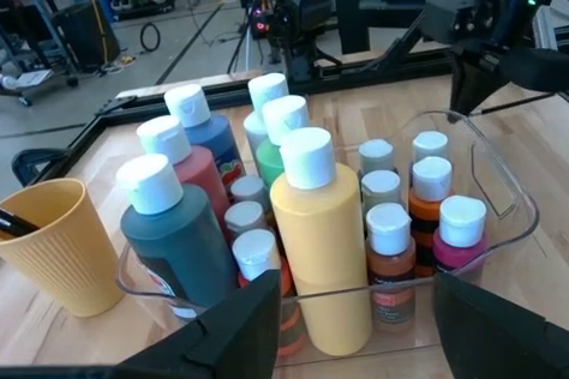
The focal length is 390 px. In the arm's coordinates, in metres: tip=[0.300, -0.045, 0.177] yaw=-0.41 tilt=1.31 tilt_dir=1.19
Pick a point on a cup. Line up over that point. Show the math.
Cup: pixel (64, 256)
Spot straight below the gripper: below the picture
Offset right in the picture ≈ -0.226 m
Offset up in the picture ≈ 0.152 m
Picture right, in the arm's axes = (cos(yaw), sin(yaw)) = (cos(-0.41), sin(-0.41)) = (0.917, -0.399)
Picture up, in the arm's axes = (-sin(yaw), cos(yaw)) = (0.399, 0.917)
Move = offset right × picture right + offset up × picture up = -0.226 × (0.917, -0.399) + 0.152 × (0.399, 0.917) = (-0.147, 0.230) m
New position = tip + move = (0.300, -0.045) + (-0.147, 0.230) = (0.153, 0.185) m
Length of the move = √((-0.147)² + 0.230²) = 0.273 m
Already lined up (within 0.02 m)? 0.273 ≥ 0.02, so no
